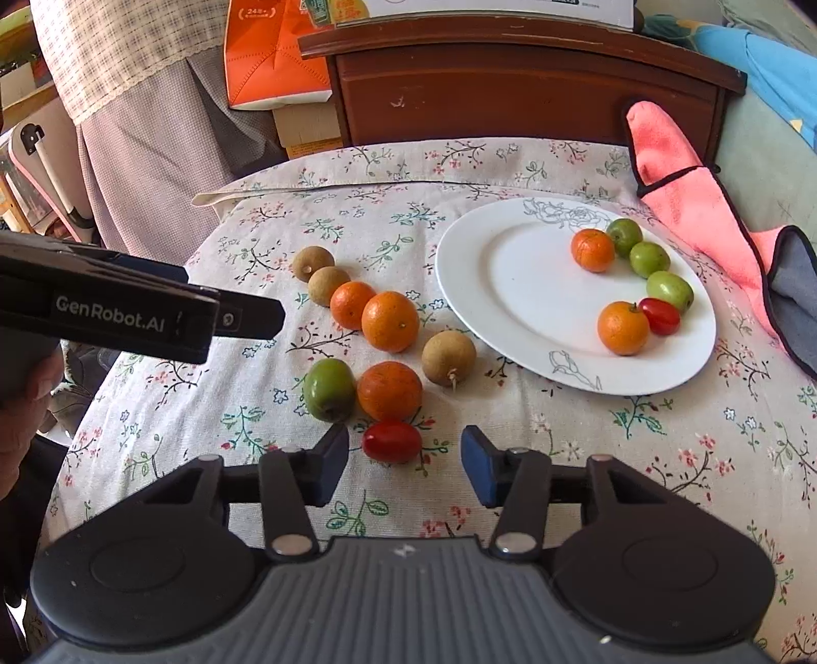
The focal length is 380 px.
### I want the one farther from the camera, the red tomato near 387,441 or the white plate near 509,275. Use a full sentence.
Between the red tomato near 387,441 and the white plate near 509,275, the object deeper in the scene is the white plate.

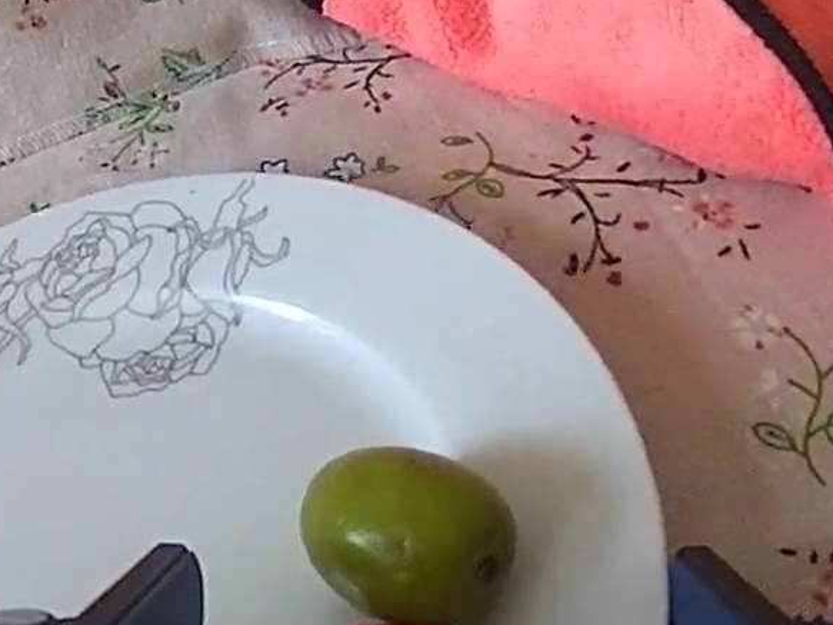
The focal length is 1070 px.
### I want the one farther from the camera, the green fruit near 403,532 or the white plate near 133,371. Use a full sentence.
Between the green fruit near 403,532 and the white plate near 133,371, the object deeper in the scene is the white plate.

